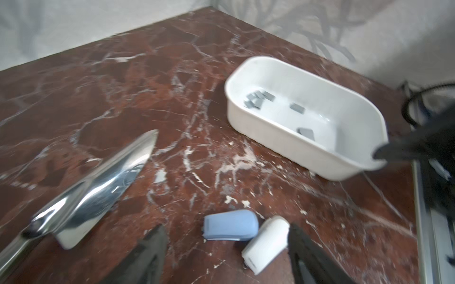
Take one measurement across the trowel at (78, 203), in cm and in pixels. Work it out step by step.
Physical size ~ 4.9 cm
Opposite edges: (67, 189), (94, 225)
Size in pixels = sqrt((94 - 67)**2 + (225 - 189)**2) = 45 px
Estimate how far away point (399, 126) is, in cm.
34.9
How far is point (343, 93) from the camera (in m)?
0.292
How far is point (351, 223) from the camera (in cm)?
22.1
